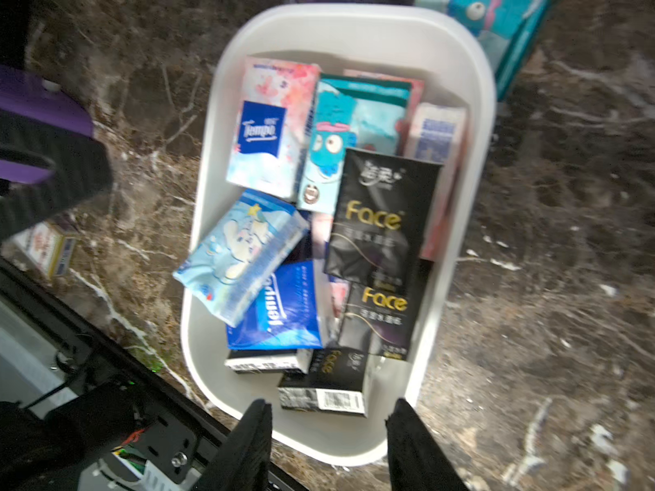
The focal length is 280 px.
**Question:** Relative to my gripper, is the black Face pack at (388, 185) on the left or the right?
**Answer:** Right.

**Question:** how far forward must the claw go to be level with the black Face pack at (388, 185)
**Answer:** 7.0 centimetres.

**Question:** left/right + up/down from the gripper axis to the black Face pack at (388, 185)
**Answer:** Right 2.9 centimetres, up 5.5 centimetres.

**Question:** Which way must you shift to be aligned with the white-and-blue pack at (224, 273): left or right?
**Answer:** Left.

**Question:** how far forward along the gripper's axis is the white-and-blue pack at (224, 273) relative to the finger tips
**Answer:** 7.0 centimetres.

